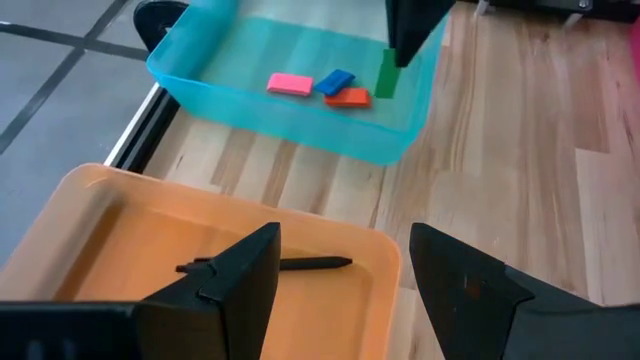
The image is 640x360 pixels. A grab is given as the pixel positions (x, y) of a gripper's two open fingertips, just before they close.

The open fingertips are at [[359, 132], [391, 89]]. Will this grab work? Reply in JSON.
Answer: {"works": false, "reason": "misses"}

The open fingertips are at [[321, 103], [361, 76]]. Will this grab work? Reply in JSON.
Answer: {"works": true}

